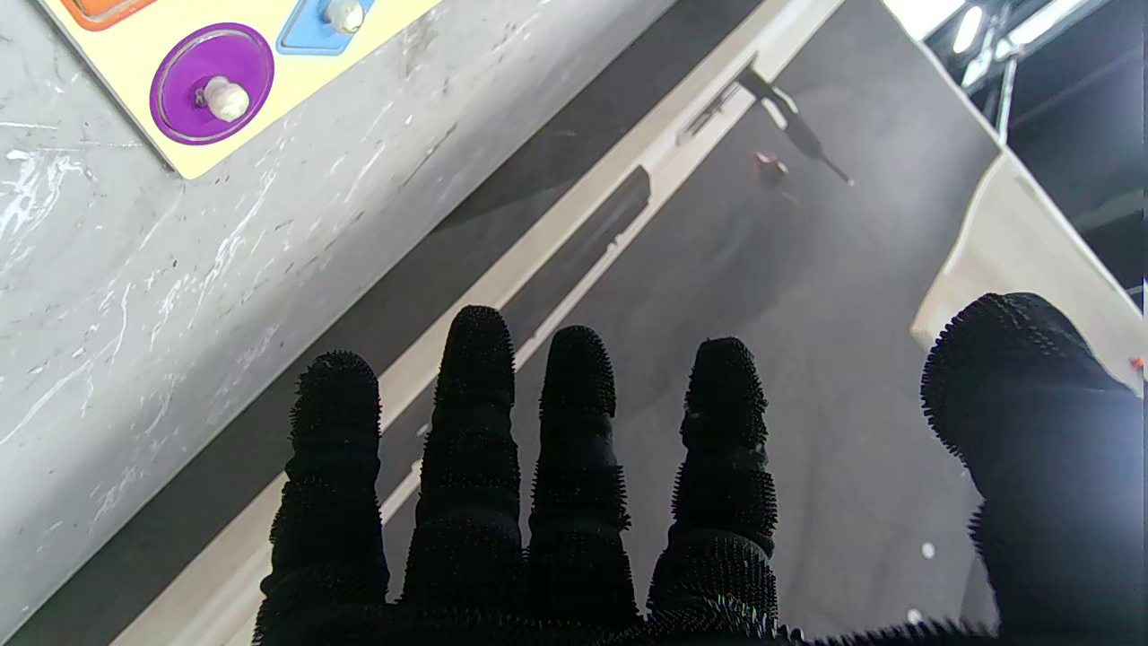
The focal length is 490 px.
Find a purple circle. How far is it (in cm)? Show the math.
Position in the image: (210, 86)
Edges: (163, 133), (260, 35)
Size in the image = sqrt((260 - 163)**2 + (133 - 35)**2) = 138 px
Actual size ~ 4.9 cm
Depth = focal length * actual size / size in the image = 490 * 4.9 / 138 = 17.4 cm
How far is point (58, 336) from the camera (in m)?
0.201
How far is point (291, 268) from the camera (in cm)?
33.4
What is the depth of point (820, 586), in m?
0.617
